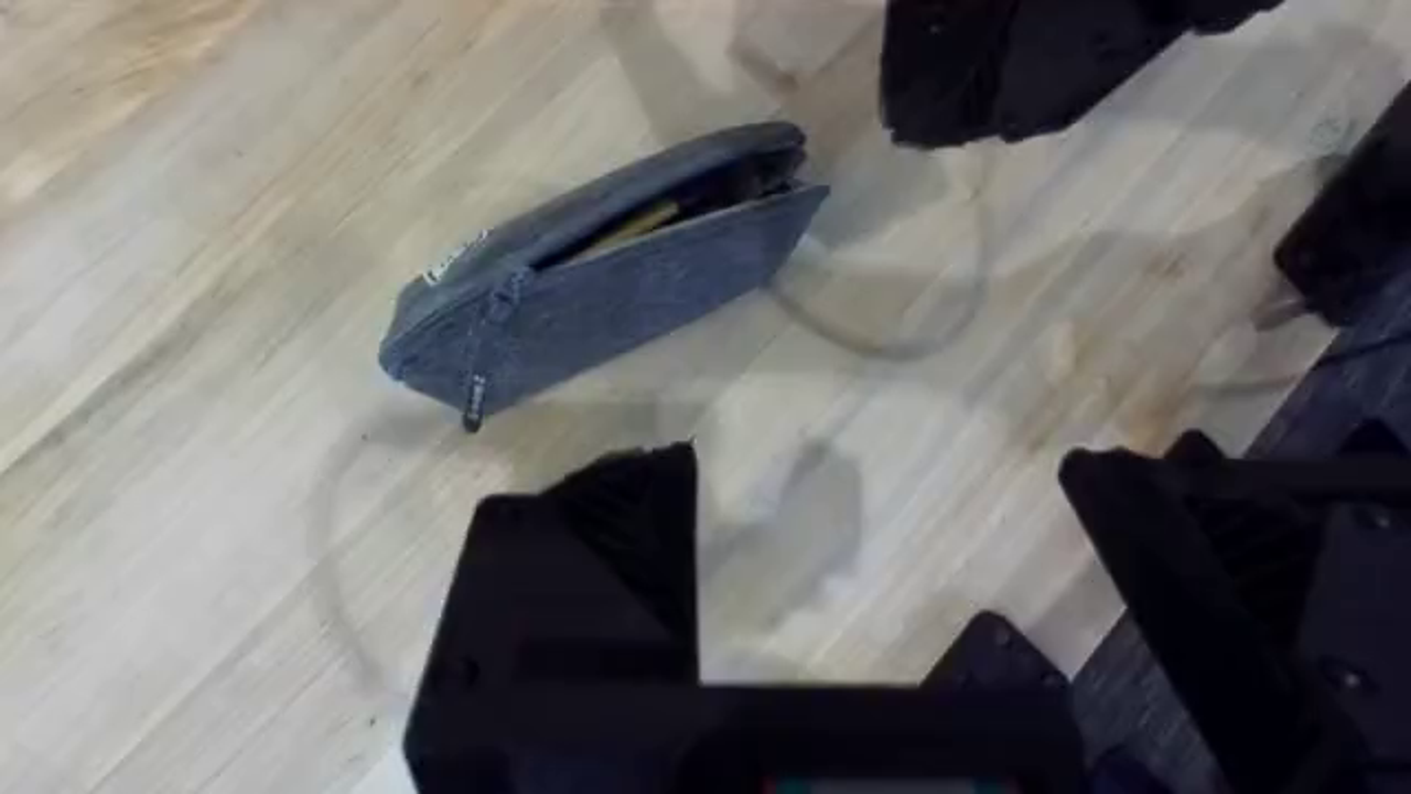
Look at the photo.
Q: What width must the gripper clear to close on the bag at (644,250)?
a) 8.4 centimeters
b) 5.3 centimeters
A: a) 8.4 centimeters
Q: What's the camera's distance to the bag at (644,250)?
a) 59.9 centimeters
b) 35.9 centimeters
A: b) 35.9 centimeters
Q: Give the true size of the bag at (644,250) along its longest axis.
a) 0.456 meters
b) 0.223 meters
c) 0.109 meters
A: b) 0.223 meters
